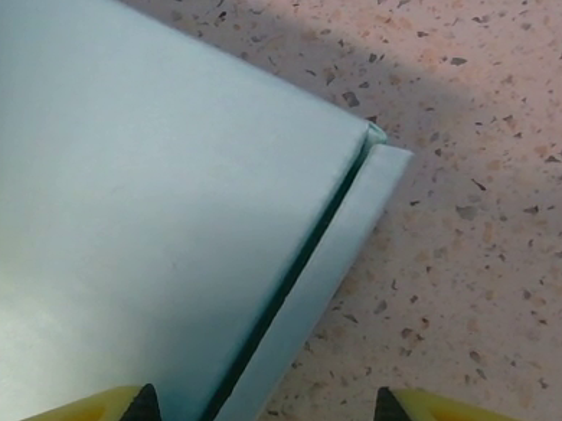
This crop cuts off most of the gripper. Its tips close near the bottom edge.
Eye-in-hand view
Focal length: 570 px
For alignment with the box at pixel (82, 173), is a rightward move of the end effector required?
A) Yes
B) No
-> B
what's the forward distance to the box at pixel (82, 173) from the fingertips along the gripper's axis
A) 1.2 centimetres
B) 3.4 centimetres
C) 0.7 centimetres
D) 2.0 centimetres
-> B
